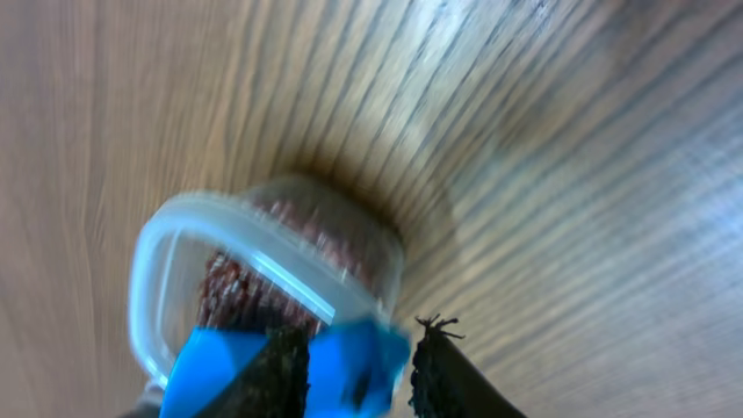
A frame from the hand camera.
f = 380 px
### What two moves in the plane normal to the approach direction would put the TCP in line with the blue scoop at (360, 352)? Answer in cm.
left: 0.2 centimeters and down: 1.0 centimeters

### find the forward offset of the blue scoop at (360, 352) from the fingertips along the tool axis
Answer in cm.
0.8 centimeters

